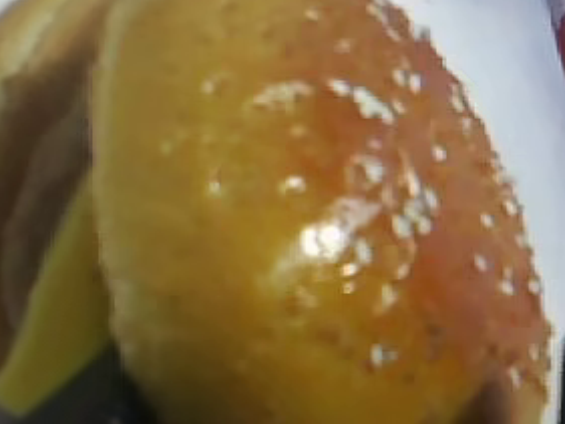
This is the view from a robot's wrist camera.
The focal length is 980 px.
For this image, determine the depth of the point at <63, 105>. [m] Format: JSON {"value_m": 0.145}
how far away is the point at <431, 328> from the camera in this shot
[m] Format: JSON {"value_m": 0.107}
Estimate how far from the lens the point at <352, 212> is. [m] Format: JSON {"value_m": 0.102}
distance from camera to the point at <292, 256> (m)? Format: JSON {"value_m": 0.096}
